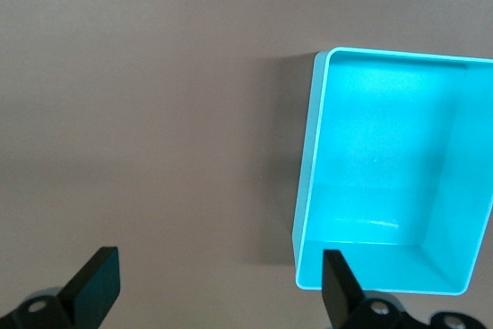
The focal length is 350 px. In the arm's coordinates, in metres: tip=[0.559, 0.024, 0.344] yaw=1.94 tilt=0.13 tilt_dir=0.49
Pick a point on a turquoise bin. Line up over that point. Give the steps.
Turquoise bin: pixel (410, 131)
Spot straight below the gripper: (232, 112)
Offset right in the image ≈ 0.265 m
Offset up in the image ≈ -0.033 m
Image right, in the arm's axes = (cos(yaw), sin(yaw)) = (cos(1.94), sin(1.94)) = (-0.361, 0.933)
Image up, in the arm's axes = (-sin(yaw), cos(yaw)) = (-0.933, -0.361)
Move = offset right × image right + offset up × image up = 0.265 × (-0.361, 0.933) + (-0.033) × (-0.933, -0.361) = (-0.065, 0.259) m
Target = tip + move = (0.559, 0.024) + (-0.065, 0.259) = (0.494, 0.283) m
Length of the move = √((-0.065)² + 0.259²) = 0.267 m
Lined up to begin with (within 0.02 m)? 0.267 ≥ 0.02, so no
